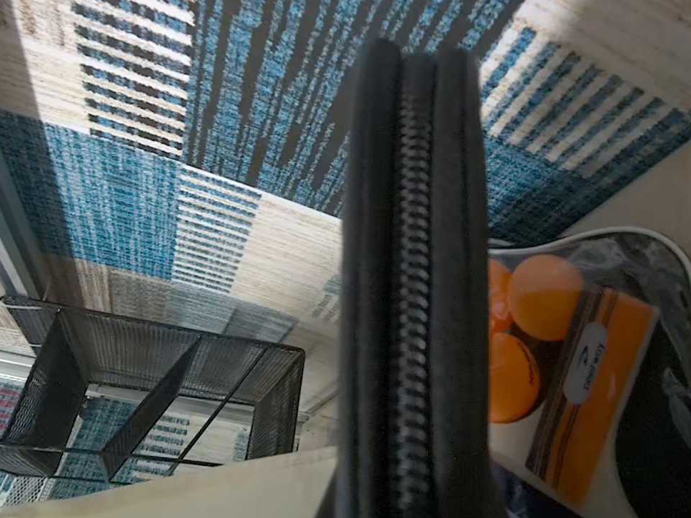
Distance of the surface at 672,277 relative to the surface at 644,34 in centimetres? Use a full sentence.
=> The real-world distance between the surface at 644,34 and the surface at 672,277 is approximately 10.6 centimeters.
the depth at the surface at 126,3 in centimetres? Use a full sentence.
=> The range from the camera to the surface at 126,3 is 25.1 centimeters.
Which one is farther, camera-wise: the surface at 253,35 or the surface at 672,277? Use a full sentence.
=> Comparing the surface at 672,277 and the surface at 253,35, the more distant object is the surface at 253,35.
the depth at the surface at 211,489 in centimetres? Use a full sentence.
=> Relative to the camera, the surface at 211,489 sits at a depth of 38.5 centimeters.
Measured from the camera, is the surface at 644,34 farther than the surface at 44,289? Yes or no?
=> No.
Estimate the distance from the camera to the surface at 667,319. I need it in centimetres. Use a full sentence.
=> The image puts the surface at 667,319 at a depth of 18.2 centimeters.
